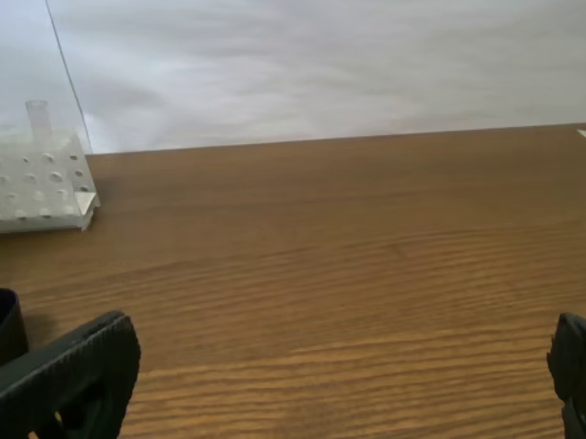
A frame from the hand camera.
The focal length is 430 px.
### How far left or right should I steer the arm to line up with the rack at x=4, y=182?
Should be 33.8 cm to the left.

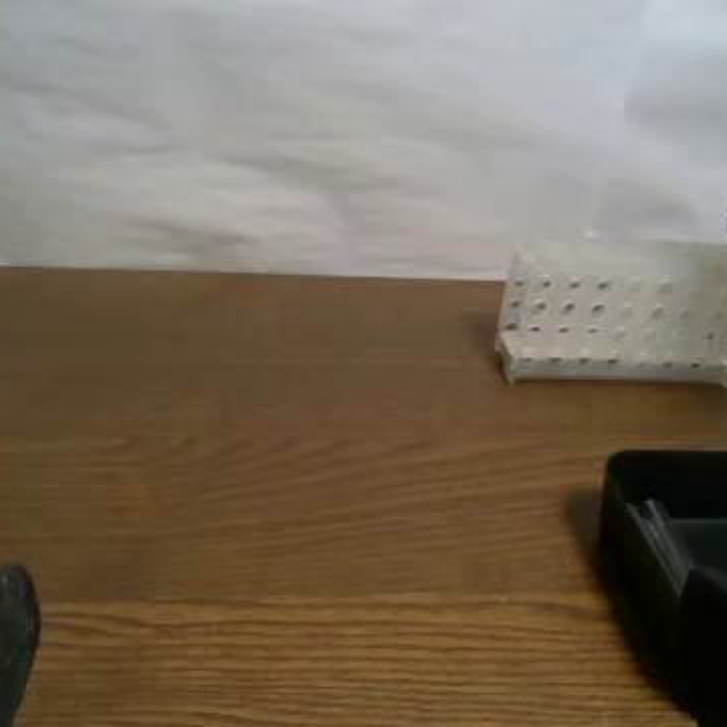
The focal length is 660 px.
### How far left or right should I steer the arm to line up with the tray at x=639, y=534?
Should be 12.9 cm to the right.

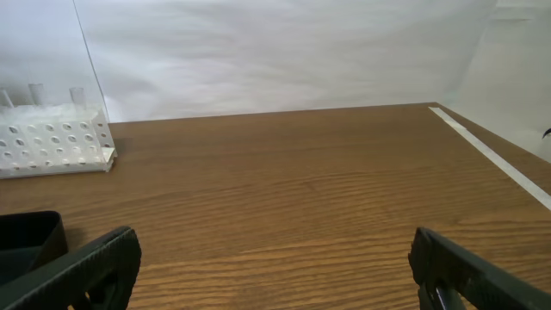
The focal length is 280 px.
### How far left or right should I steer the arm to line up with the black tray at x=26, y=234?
Should be 27.6 cm to the left.

